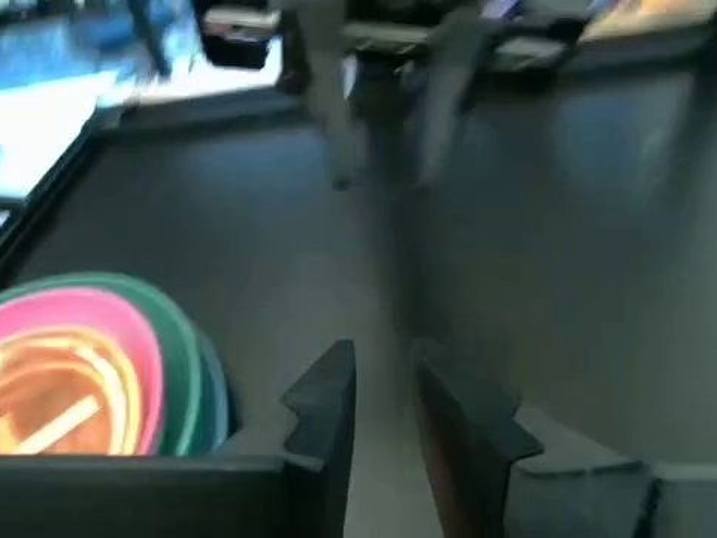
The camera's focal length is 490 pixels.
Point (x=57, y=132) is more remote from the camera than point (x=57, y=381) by 230 centimetres.
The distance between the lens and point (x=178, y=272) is 39 centimetres.
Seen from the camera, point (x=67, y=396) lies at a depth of 26 centimetres.
